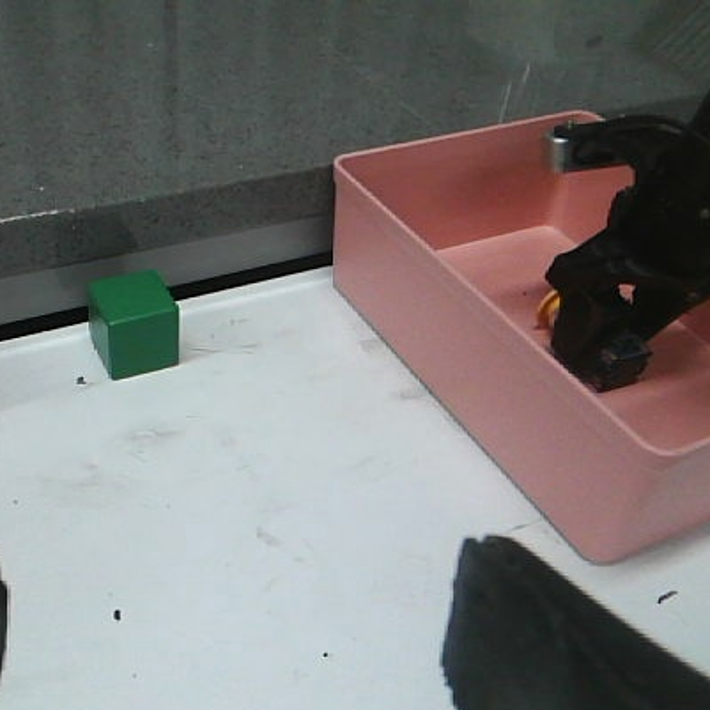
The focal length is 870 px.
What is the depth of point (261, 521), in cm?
48.9
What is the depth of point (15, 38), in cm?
76.0
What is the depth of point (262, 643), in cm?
42.8
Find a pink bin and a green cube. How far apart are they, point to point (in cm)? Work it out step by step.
Pink bin: at (452, 222), depth ≈ 69.0 cm
Green cube: at (133, 314), depth ≈ 54.9 cm
Offset across the image ≈ 25.0 cm
Depth offset = 69.0 - 54.9 = 14.1 cm
Straight-line distance = sqrt(offset across the image^2 + depth offset^2) = sqrt(25.0^2 + 14.1^2) = 28.7 cm
